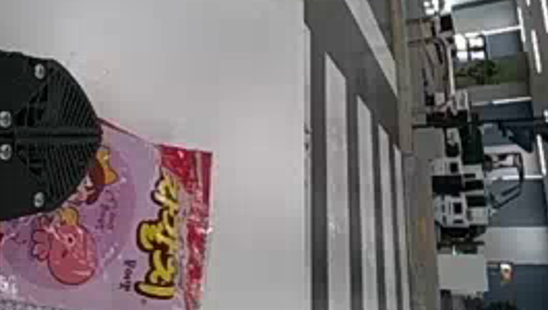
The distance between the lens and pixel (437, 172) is 8.95 meters.
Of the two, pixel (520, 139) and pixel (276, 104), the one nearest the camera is pixel (276, 104).
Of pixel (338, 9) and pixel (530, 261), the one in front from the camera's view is pixel (338, 9).
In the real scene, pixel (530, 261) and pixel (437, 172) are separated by 6.51 meters, point to point.
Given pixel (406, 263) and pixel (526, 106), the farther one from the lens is pixel (526, 106).
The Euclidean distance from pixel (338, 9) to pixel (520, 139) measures 3.53 meters.
